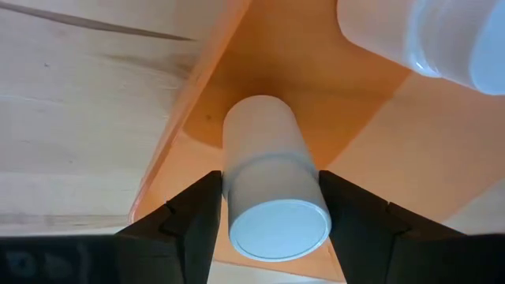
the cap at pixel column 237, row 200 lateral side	Left
